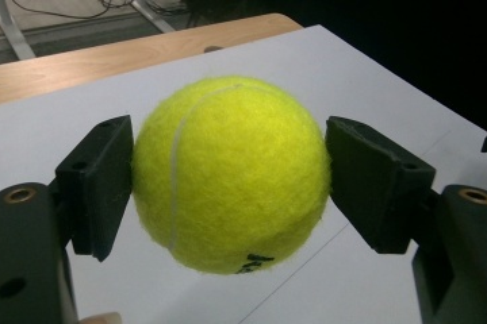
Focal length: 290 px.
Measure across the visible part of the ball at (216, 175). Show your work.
Real size ≈ 6.4 cm
Opposite edges: (135, 180), (329, 170)
Size in pixels = √((329 − 135)² + (180 − 170)²) = 194 px
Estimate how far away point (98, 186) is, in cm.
7.7
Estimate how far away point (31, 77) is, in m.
0.367
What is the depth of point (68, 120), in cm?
30.4
